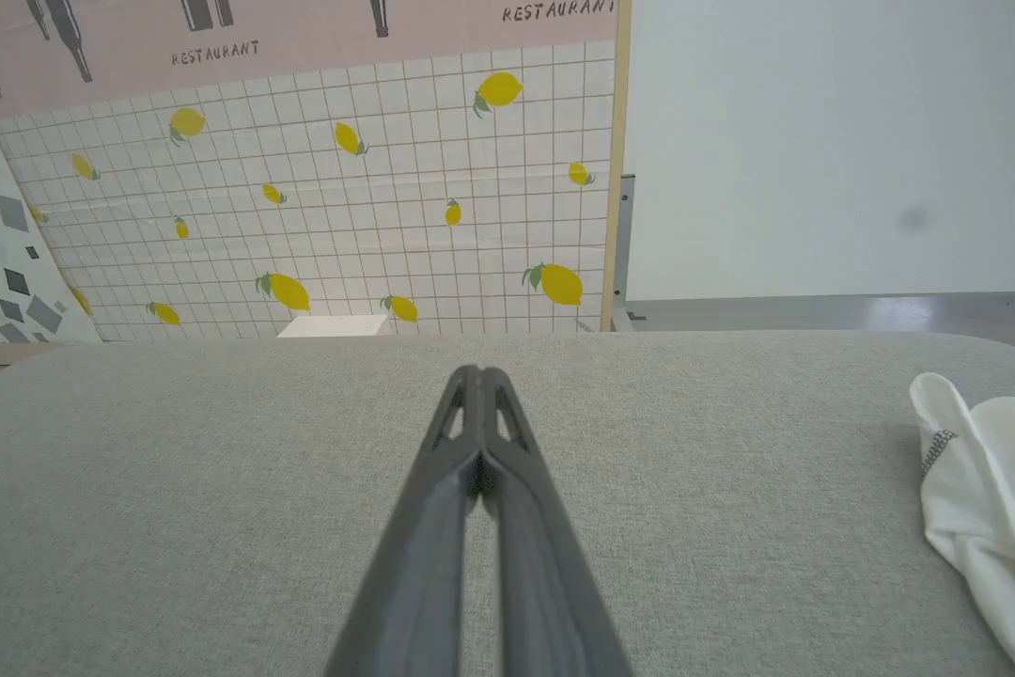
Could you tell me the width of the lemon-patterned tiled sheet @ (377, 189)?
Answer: Close to 47.3 cm.
